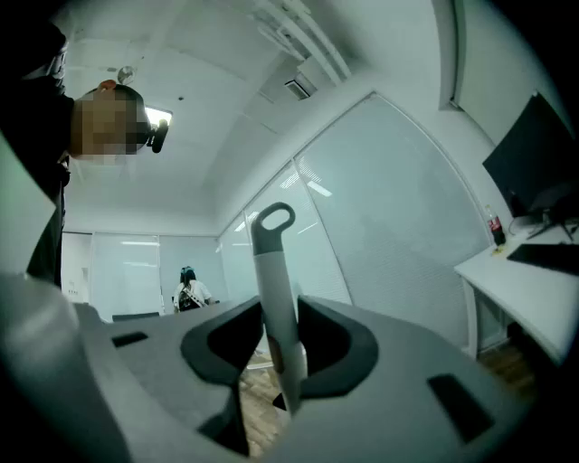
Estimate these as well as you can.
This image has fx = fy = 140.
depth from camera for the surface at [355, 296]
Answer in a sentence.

It's about 0.97 metres away.

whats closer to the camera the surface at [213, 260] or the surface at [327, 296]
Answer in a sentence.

The surface at [327, 296] is nearer the lens.

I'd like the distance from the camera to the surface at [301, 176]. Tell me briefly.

About 1.36 metres from the camera.

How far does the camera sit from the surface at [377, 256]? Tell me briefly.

0.88 metres, roughly.

